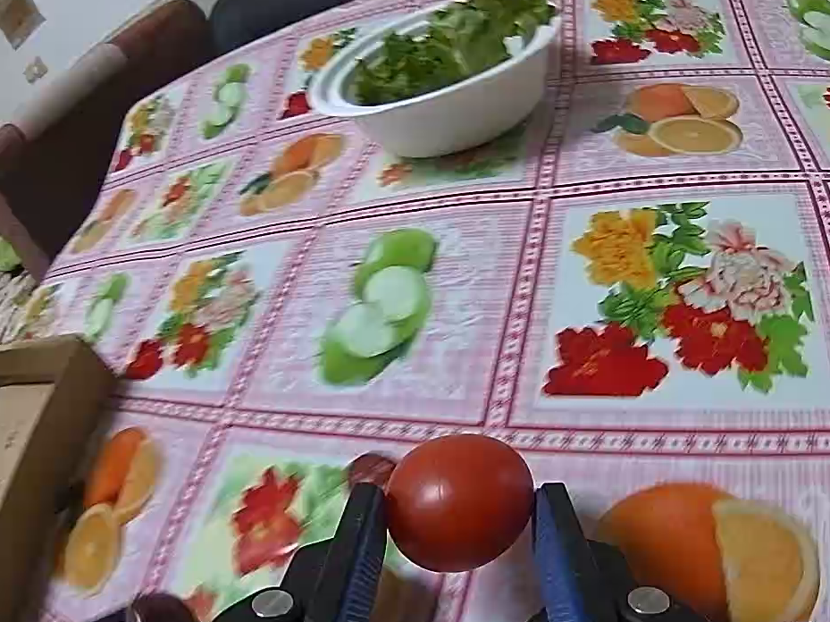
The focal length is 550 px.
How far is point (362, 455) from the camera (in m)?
0.188
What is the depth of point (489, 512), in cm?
11.4
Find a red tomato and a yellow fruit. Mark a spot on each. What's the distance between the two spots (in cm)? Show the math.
Red tomato: at (463, 493), depth ≈ 11.5 cm
Yellow fruit: at (770, 554), depth ≈ 12.1 cm
Difference across the image ≈ 8.5 cm
Depth difference = 12.1 − 11.5 = 0.6 cm
Distance = √(difference across the image² + depth difference²) = √(8.5² + 0.6²) = 8.5 cm
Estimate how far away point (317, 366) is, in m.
0.223
